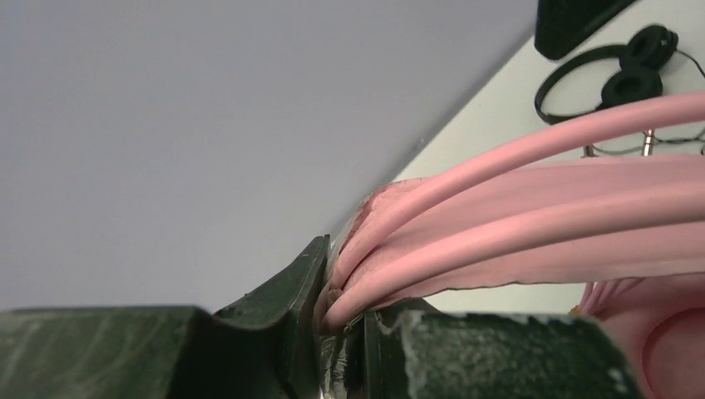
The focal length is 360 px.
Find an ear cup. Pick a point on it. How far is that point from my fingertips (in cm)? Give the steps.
Where the fingertips would meet: at (345, 243), depth ≈ 14.9 cm
Ear cup: at (649, 50), depth ≈ 50.5 cm
Ahead = object depth - fingertip depth = 50.5 - 14.9 = 35.6 cm
Right of the fingertips ≈ 41.9 cm
Down from the fingertips ≈ -23.4 cm
Distance = √(ahead² + right² + down²) = √(35.6² + 41.9² + (-23.4)²) = 59.8 cm
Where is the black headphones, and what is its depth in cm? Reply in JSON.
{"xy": [635, 85], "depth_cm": 50.6}
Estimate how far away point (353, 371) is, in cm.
9.5
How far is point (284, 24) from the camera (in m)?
0.579
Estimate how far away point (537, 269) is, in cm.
8.0
